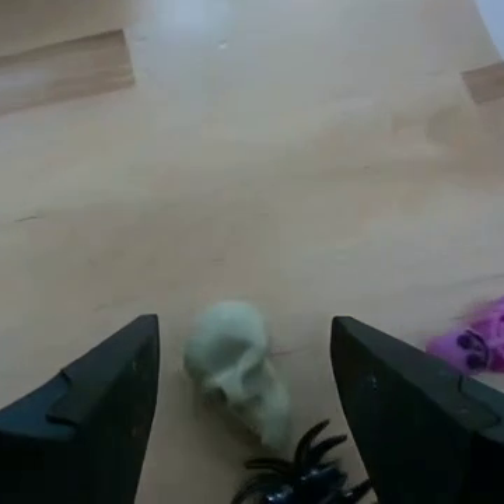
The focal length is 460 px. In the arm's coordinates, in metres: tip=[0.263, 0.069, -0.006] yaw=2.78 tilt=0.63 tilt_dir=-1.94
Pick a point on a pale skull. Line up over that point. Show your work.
Pale skull: pixel (240, 371)
Going straight down, the gripper lands at: (247, 335)
Error right in the image ≈ -0.002 m
Error up in the image ≈ -0.008 m
Image right, in the arm's axes = (cos(yaw), sin(yaw)) = (cos(2.78), sin(2.78)) = (-0.935, 0.354)
Image up, in the arm's axes = (-sin(yaw), cos(yaw)) = (-0.354, -0.935)
Move = error right × image right + error up × image up = -0.002 × (-0.935, 0.354) + (-0.008) × (-0.354, -0.935) = (0.005, 0.007) m
Goal = tip + move = (0.263, 0.069) + (0.005, 0.007) = (0.268, 0.076) m
Distance to move = √(0.005² + 0.007²) = 0.009 m
Lined up before the move (within 0.02 m)? 0.009 < 0.02, so yes
